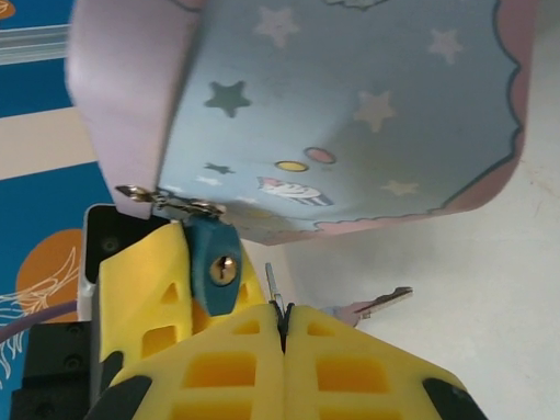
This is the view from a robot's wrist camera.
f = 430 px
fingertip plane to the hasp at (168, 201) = 1.7 in
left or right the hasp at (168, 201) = left
